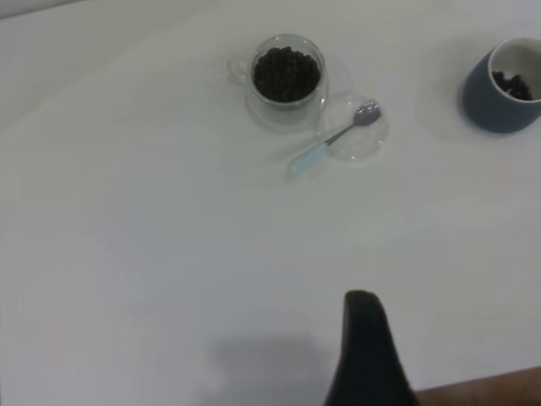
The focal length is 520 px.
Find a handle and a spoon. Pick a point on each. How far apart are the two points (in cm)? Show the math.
Handle: pixel (303, 162), depth ≈ 63.2 cm
Spoon: pixel (367, 114), depth ≈ 64.1 cm
Offset in the image plane ≈ 10.0 cm
Depth offset = 64.1 − 63.2 = 0.9 cm
Distance = √(offset in the image plane² + depth offset²) = √(10.0² + 0.9²) = 10.0 cm
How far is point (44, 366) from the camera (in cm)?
59.0
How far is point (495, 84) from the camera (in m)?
0.546
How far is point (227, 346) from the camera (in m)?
0.585
